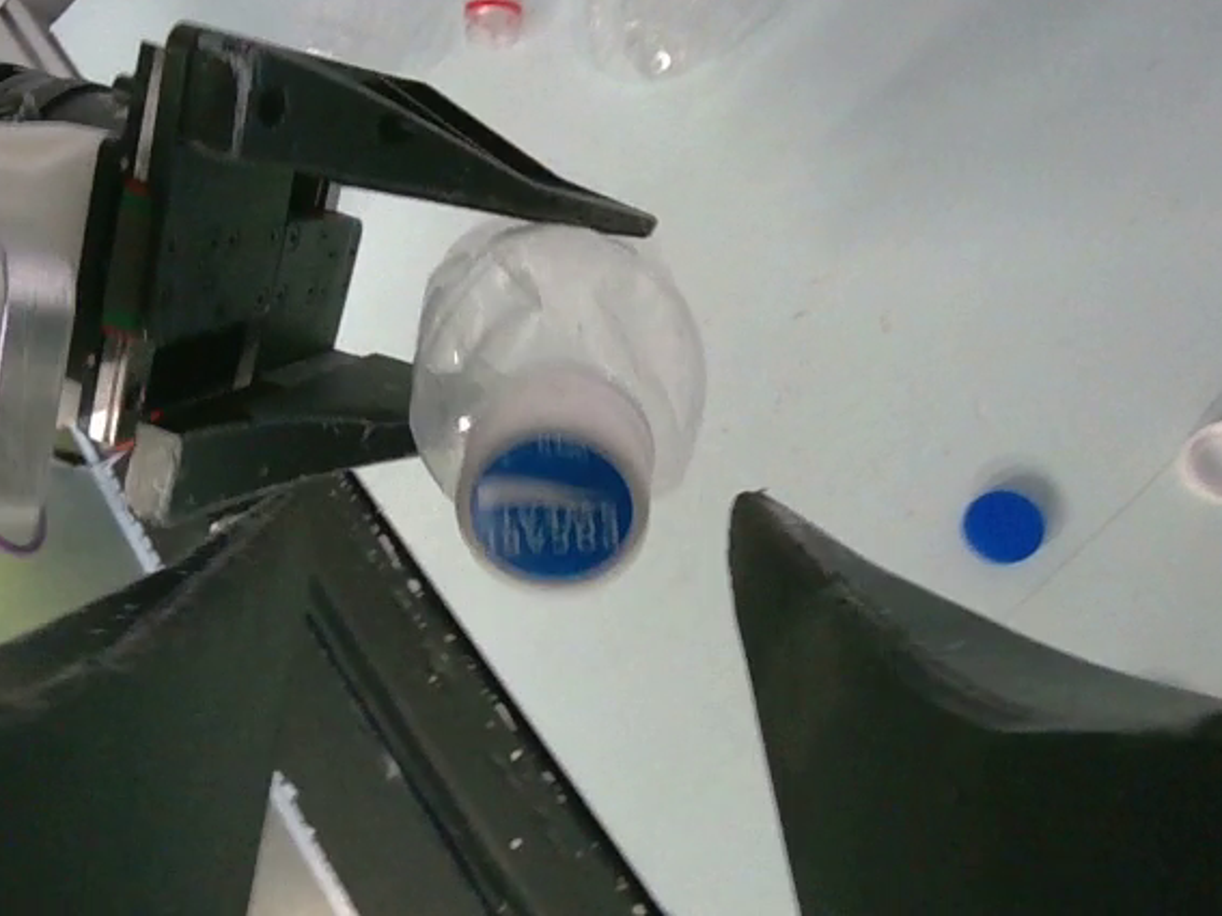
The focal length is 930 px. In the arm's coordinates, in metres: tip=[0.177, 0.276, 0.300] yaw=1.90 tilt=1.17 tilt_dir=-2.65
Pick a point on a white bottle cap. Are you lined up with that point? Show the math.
White bottle cap: pixel (554, 490)
Spot straight below the gripper: (516, 511)
Offset right in the image ≈ 0.010 m
Offset up in the image ≈ 0.001 m
Image right, in the arm's axes = (cos(yaw), sin(yaw)) = (cos(1.90), sin(1.90)) = (-0.323, 0.946)
Image up, in the arm's axes = (-sin(yaw), cos(yaw)) = (-0.946, -0.323)
Move = offset right * image right + offset up * image up = 0.010 * (-0.323, 0.946) + 0.001 * (-0.946, -0.323) = (-0.004, 0.009) m
Goal = tip + move = (0.177, 0.276) + (-0.004, 0.009) = (0.173, 0.285) m
Length of the move = sqrt((-0.004)^2 + 0.009^2) = 0.010 m
Lined up (within 0.02 m)? 0.010 < 0.02, so yes
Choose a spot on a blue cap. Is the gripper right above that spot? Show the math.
Blue cap: pixel (1005, 518)
Spot straight below the gripper: (516, 511)
Offset right in the image ≈ 0.100 m
Offset up in the image ≈ 0.026 m
Image right, in the arm's axes = (cos(yaw), sin(yaw)) = (cos(1.90), sin(1.90)) = (-0.323, 0.946)
Image up, in the arm's axes = (-sin(yaw), cos(yaw)) = (-0.946, -0.323)
Move = offset right * image right + offset up * image up = 0.100 * (-0.323, 0.946) + 0.026 * (-0.946, -0.323) = (-0.057, 0.086) m
Goal = tip + move = (0.177, 0.276) + (-0.057, 0.086) = (0.120, 0.362) m
Length of the move = sqrt((-0.057)^2 + 0.086^2) = 0.103 m
Lined up (within 0.02 m)? 0.103 >= 0.02, so no
